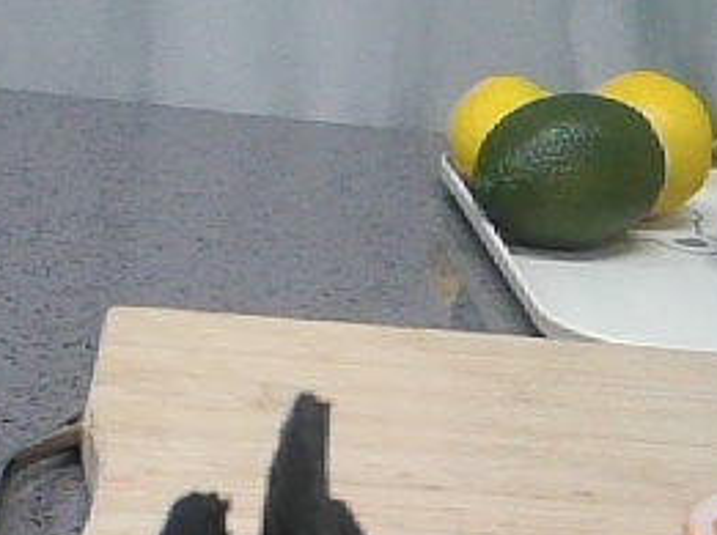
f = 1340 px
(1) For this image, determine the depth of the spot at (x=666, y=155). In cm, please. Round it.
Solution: Somewhere near 61 centimetres.
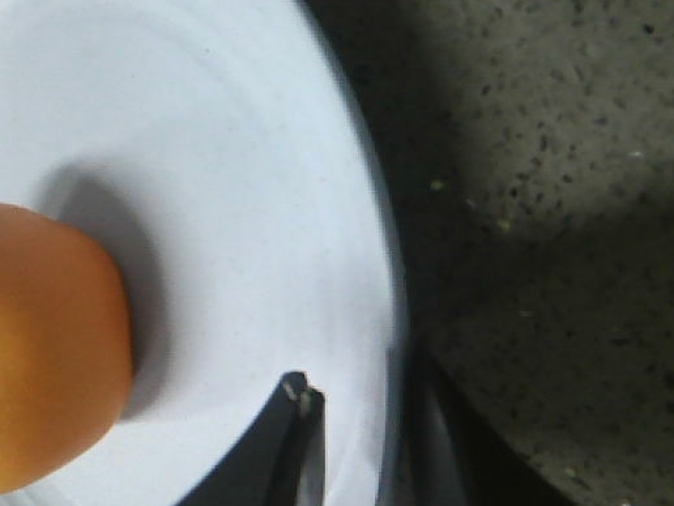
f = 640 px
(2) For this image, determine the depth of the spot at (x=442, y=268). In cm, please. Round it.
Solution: Somewhere near 14 centimetres.
